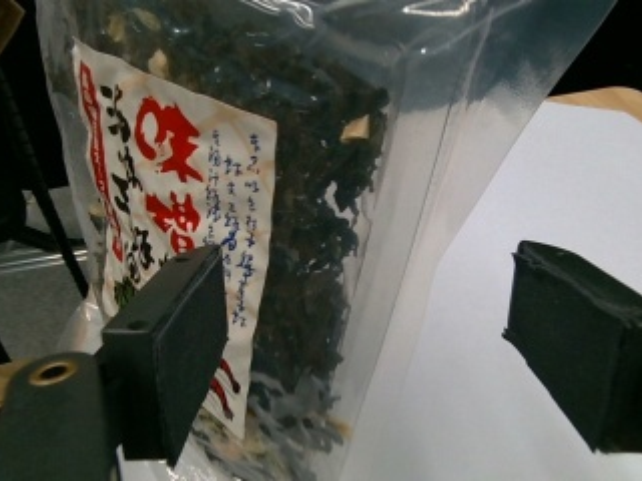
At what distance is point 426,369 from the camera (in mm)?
245

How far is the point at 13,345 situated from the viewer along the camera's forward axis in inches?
43.82

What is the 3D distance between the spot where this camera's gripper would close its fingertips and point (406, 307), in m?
0.16

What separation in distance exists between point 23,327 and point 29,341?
51mm

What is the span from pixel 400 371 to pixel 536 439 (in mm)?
75

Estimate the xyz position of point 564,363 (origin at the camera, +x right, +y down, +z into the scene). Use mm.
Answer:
(43, 22, 75)

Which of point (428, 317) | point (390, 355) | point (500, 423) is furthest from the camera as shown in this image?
point (428, 317)

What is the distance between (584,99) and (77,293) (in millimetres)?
1250

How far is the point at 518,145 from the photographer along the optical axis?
40.4 cm

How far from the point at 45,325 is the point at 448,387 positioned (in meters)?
1.21

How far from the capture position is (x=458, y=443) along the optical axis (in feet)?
0.71

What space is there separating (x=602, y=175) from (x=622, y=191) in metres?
0.02

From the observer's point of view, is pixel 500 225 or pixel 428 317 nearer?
pixel 428 317

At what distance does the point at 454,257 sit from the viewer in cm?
30.0

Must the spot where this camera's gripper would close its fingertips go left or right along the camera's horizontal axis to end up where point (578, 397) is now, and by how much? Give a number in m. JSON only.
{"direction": "right", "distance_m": 0.032}

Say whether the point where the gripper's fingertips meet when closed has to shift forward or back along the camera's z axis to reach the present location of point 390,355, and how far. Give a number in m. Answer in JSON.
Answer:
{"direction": "forward", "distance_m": 0.135}

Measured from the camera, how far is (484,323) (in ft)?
0.87

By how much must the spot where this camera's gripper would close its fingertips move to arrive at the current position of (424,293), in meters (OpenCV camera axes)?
(0.053, 0.027, 0.160)

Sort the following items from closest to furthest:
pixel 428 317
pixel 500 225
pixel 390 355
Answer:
1. pixel 390 355
2. pixel 428 317
3. pixel 500 225

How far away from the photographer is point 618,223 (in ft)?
1.05

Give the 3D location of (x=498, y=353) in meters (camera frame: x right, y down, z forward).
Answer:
(0.103, 0.066, 0.249)

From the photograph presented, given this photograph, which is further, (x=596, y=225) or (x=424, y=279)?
(x=596, y=225)

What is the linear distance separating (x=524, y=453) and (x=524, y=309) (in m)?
0.17

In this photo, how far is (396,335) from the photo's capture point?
0.26 meters

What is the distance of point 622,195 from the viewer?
0.34 m

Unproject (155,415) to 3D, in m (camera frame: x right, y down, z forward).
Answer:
(-0.023, 0.025, 0.062)
